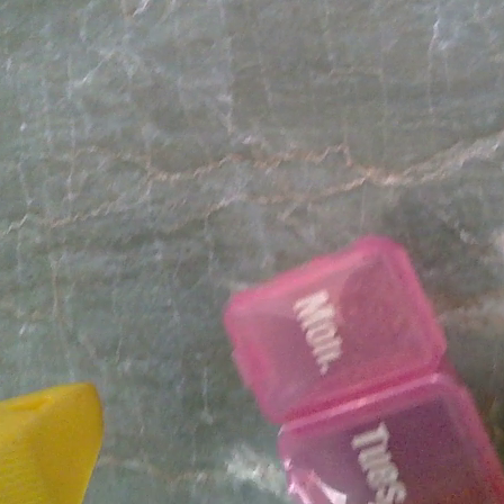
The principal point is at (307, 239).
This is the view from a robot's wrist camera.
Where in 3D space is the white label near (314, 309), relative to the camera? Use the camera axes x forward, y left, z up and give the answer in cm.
(8.7, -0.1, -1.4)
